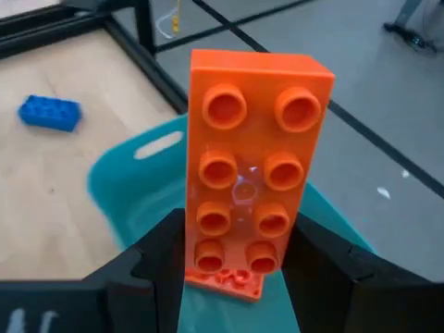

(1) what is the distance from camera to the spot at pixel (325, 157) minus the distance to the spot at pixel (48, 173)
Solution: 1.140 m.
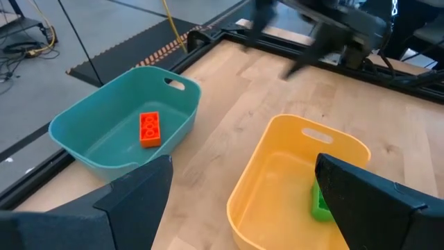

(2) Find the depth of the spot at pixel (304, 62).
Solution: 0.266 m.
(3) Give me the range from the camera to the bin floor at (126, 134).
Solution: 0.397 m.
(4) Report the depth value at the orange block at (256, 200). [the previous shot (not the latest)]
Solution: 0.081 m.
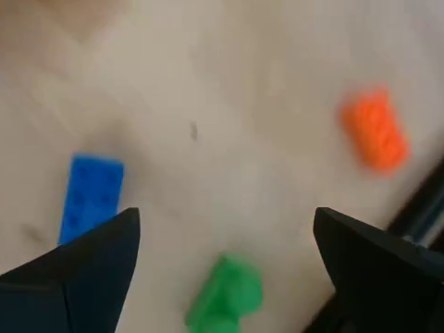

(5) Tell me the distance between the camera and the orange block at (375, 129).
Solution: 0.247 m.
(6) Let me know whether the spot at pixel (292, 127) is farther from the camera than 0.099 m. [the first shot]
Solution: No.
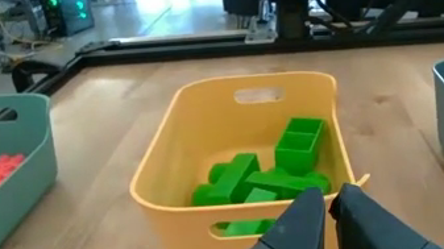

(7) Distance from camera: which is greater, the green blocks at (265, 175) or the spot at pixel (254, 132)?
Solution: The spot at pixel (254, 132).
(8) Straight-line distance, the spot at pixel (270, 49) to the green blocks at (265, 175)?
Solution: 0.426 m.
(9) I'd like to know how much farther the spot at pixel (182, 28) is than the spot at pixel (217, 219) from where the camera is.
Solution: 3.964 m.
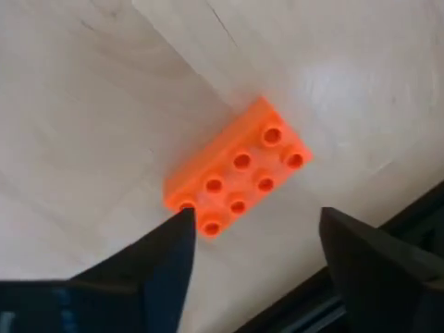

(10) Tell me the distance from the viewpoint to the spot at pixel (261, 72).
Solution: 0.137 m.
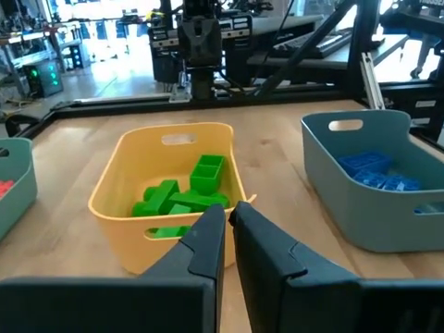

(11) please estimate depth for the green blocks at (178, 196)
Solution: 0.332 m.
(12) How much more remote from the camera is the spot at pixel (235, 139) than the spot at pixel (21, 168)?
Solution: 0.164 m.
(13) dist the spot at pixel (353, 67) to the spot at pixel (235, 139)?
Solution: 0.373 m.
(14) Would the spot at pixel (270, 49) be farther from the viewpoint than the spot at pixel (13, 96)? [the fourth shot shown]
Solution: Yes.
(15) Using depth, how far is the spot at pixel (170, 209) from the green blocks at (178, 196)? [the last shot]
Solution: 0.017 m.
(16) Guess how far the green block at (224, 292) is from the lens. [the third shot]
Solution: 0.217 m.
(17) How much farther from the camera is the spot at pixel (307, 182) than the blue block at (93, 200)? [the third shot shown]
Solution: 0.069 m.
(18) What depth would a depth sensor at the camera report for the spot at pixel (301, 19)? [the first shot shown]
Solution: 2.157 m.
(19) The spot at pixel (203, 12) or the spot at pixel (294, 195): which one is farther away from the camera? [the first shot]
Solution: The spot at pixel (203, 12).
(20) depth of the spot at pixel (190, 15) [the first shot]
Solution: 2.048 m.
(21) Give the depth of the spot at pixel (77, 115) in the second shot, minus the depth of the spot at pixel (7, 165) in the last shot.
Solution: -0.060 m.
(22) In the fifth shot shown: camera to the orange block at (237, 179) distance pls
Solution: 0.142 m.
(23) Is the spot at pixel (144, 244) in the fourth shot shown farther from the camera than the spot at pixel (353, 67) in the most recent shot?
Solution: No.
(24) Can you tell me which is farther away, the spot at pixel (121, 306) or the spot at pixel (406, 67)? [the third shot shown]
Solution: The spot at pixel (406, 67).
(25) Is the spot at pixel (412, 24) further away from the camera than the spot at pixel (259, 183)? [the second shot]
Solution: Yes.
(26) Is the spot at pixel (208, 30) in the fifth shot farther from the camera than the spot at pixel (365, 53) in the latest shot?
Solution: No.
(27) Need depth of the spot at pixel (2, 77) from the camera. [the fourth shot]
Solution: 3.741 m.
